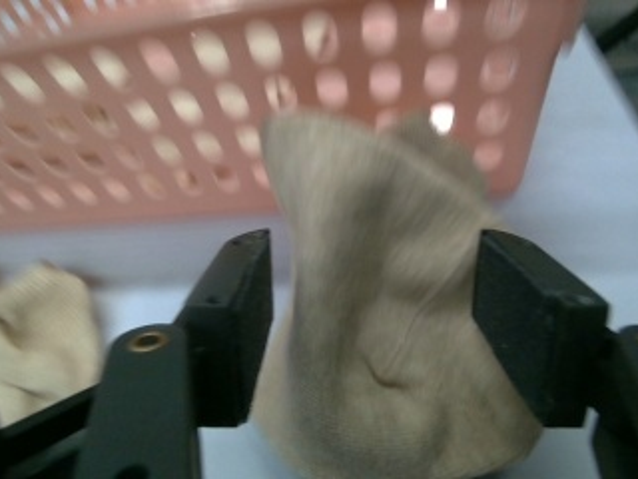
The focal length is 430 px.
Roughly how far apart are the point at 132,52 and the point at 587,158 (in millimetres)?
156

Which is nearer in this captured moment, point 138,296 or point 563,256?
point 563,256

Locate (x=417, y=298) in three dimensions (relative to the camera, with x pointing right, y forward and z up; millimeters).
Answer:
(23, 101, -14)

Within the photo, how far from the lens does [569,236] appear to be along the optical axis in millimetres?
139

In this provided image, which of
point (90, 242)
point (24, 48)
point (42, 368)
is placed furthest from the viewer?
point (90, 242)

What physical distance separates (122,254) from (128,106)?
0.070 m

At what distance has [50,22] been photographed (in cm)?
29.4

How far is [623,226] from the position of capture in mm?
137

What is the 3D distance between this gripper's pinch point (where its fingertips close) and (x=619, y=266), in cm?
8.0

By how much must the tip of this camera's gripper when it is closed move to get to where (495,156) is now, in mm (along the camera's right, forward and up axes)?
(43, 26, 35)

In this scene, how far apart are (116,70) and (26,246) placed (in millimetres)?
115

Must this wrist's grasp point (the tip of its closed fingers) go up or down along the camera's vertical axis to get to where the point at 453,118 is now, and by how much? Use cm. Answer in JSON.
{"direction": "up", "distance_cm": 4.3}

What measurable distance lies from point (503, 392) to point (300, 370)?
4.4cm

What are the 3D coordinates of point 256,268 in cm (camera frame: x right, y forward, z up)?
(-1.2, 8.6, -0.6)

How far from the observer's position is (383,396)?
93 millimetres

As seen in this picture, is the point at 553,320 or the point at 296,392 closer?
the point at 553,320

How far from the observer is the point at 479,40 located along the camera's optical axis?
0.107 meters

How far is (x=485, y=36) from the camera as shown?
10.6cm

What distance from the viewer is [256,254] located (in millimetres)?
90

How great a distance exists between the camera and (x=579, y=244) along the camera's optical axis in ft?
0.447

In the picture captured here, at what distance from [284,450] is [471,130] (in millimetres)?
102

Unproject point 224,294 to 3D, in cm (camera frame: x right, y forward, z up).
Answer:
(-1.6, 7.3, -0.9)

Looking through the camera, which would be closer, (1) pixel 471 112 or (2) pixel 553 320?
(2) pixel 553 320

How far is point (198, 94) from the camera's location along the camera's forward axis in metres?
0.128

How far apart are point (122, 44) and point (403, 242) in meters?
0.090

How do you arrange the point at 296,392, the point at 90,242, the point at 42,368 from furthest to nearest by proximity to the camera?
the point at 90,242, the point at 42,368, the point at 296,392

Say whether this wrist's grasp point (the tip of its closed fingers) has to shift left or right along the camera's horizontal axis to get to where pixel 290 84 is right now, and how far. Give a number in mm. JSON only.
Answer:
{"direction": "left", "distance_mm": 22}
